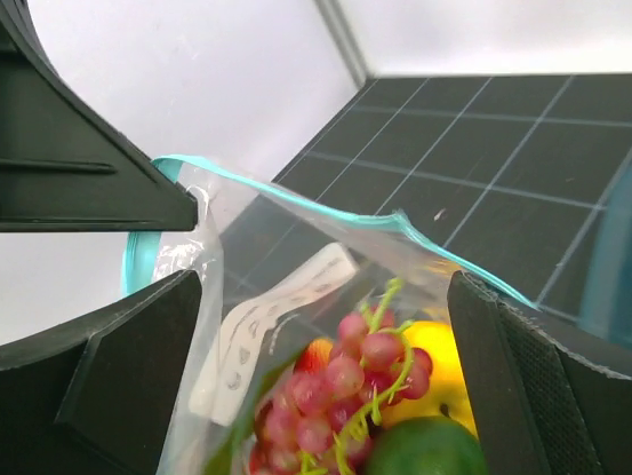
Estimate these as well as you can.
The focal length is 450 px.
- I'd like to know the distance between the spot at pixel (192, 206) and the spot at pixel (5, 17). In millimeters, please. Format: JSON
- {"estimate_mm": 88}
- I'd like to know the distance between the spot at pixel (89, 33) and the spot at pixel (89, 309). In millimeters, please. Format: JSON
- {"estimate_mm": 357}
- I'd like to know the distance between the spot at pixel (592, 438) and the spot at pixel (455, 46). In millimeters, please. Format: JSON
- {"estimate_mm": 645}
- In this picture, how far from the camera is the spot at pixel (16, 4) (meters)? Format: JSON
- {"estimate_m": 0.170}
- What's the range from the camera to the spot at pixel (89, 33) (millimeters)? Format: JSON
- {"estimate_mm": 538}
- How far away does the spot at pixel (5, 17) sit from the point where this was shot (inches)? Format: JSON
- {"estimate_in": 5.9}
